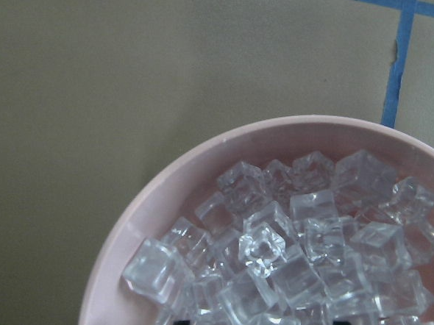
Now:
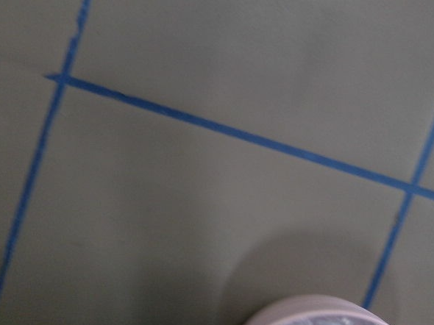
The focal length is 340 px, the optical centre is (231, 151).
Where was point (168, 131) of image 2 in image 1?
out of view
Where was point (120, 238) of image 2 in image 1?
out of view
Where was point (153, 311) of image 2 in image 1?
[3, 225]
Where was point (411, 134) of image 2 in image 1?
out of view
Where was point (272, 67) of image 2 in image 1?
out of view
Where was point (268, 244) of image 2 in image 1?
[180, 100]
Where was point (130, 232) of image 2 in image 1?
out of view
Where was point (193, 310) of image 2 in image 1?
[68, 218]
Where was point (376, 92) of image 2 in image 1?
out of view
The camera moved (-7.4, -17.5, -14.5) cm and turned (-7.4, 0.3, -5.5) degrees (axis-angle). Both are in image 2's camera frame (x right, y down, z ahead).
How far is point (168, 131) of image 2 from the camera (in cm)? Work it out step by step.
Same point in image 1: out of view, so can't triangulate
Depth by eye ≈ 37.0 cm
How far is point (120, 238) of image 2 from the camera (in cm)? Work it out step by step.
Same point in image 1: out of view, so can't triangulate
Depth by eye ≈ 37.7 cm
